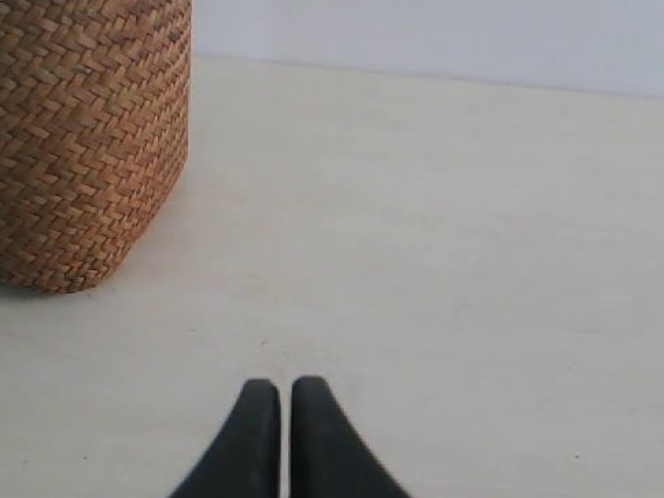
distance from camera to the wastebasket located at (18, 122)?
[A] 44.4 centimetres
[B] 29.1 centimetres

[B]

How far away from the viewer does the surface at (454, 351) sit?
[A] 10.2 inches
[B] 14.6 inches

[B]

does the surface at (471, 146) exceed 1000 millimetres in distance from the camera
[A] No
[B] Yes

[A]

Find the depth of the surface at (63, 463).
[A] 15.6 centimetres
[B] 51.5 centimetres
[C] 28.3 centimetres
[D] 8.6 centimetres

[C]

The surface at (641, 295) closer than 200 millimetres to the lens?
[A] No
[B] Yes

[A]

